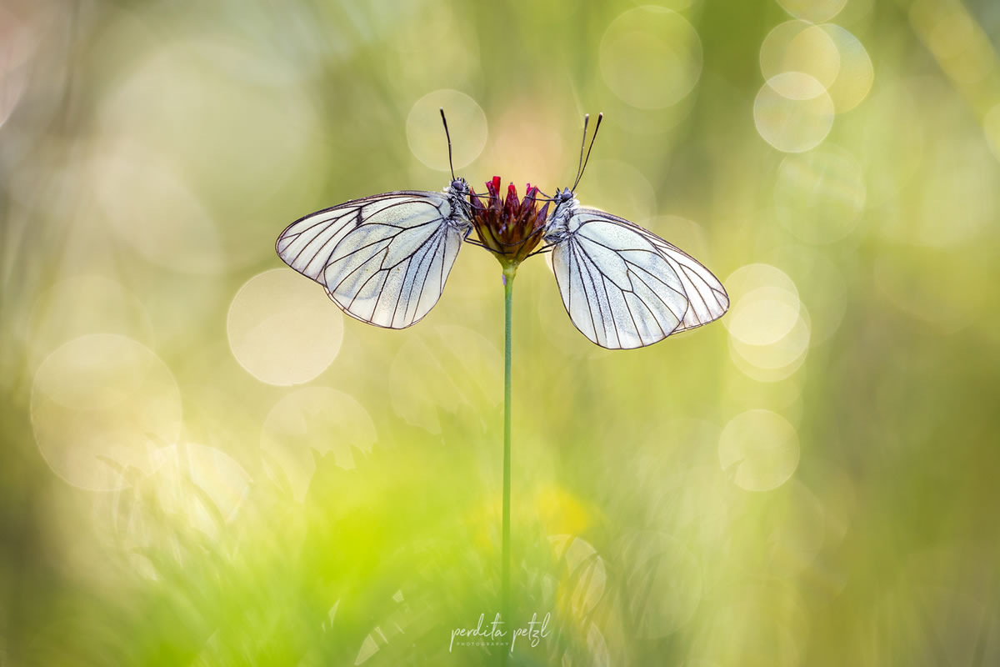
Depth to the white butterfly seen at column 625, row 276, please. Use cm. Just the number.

13.2

